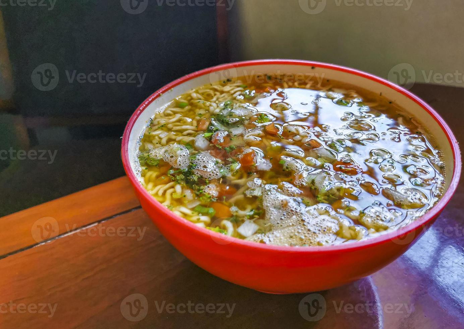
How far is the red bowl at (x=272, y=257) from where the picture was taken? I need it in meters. 0.255 meters
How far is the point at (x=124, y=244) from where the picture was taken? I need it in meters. 0.345 meters
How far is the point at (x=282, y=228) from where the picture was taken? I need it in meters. 0.292 meters
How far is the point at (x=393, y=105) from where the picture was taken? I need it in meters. 0.371 meters
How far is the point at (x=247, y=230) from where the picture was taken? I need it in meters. 0.293 meters
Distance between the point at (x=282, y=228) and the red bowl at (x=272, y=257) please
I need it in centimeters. 4.0 centimeters
